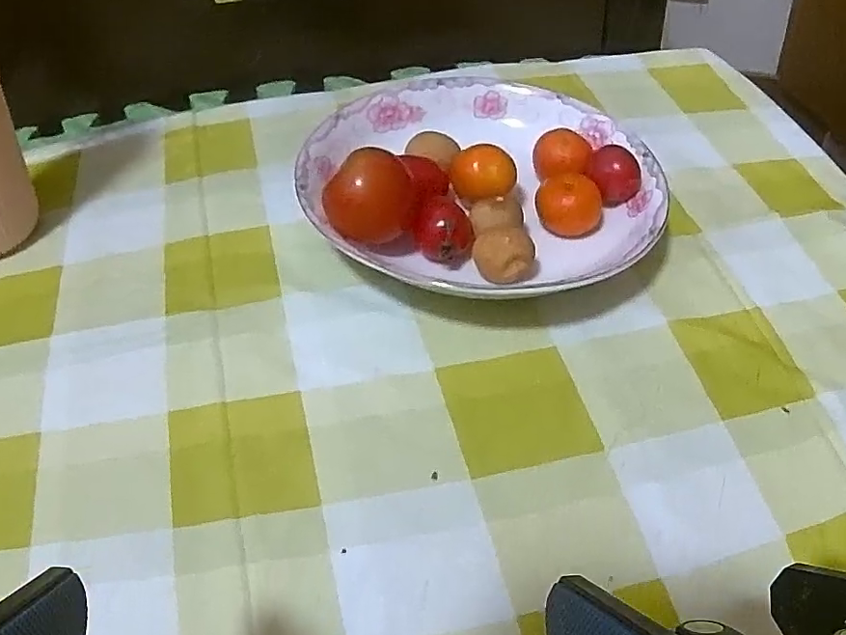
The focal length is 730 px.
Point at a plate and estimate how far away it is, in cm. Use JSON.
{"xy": [476, 109], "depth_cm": 38.5}
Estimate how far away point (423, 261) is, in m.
0.33
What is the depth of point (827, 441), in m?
0.26
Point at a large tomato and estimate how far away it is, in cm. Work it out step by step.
Position in the image: (368, 201)
Opposite edges: (337, 171), (407, 225)
Size in the image = √((407 - 337)² + (225 - 171)²) = 88 px
Real size ≈ 3.9 cm
Distance from the camera = focal length · real size / size in the image = 730 · 3.9 / 88 = 32.4 cm
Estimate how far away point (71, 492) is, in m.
0.27
